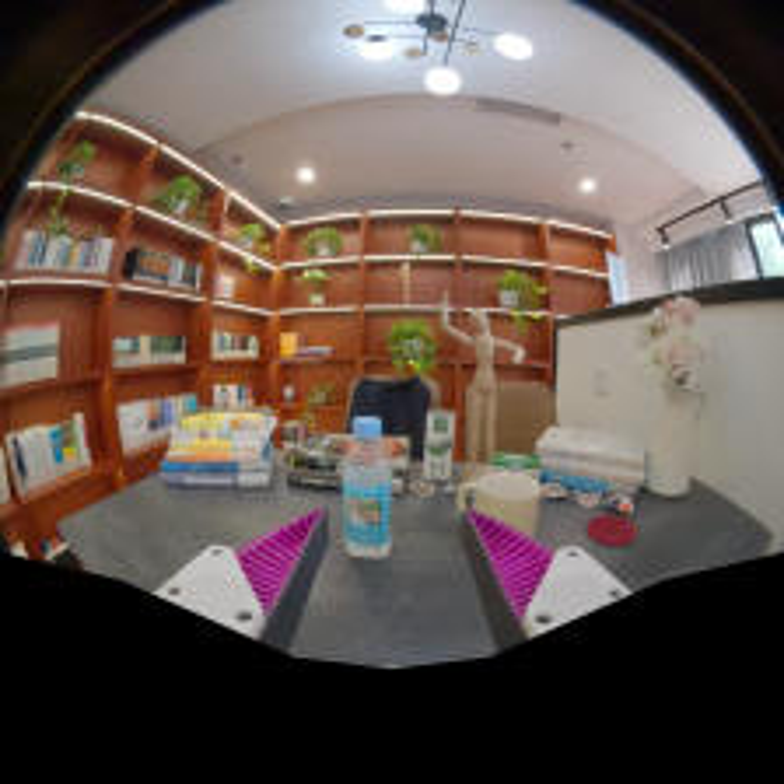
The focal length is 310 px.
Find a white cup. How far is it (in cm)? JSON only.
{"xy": [505, 488], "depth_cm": 37.4}
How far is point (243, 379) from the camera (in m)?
2.587
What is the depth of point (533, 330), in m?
2.415
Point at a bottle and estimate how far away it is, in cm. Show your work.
Pixel: (365, 470)
Edges: (344, 488), (390, 488)
Apparent size = 390 - 344 = 46 px
Real size ~ 5.1 cm
Depth = focal length * real size / apparent size = 310 * 5.1 / 46 = 34.4 cm
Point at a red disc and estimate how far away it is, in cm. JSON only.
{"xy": [607, 530], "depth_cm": 32.9}
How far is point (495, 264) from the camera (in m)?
2.359
